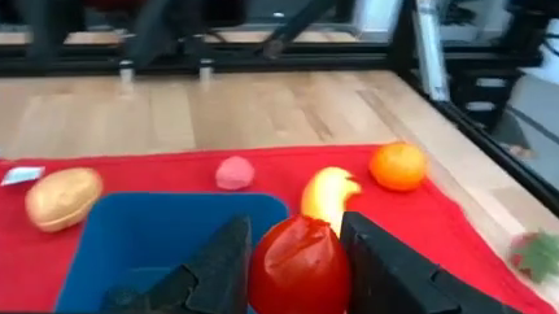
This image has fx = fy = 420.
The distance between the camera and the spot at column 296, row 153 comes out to 44.7 cm.
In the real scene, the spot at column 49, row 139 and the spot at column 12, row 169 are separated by 5.9 cm, point to point.
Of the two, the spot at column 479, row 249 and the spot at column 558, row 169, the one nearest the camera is the spot at column 479, row 249.
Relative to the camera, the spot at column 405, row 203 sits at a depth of 39.6 cm.
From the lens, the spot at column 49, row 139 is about 42.5 cm away.
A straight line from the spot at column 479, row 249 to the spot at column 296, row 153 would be 19.2 cm long.
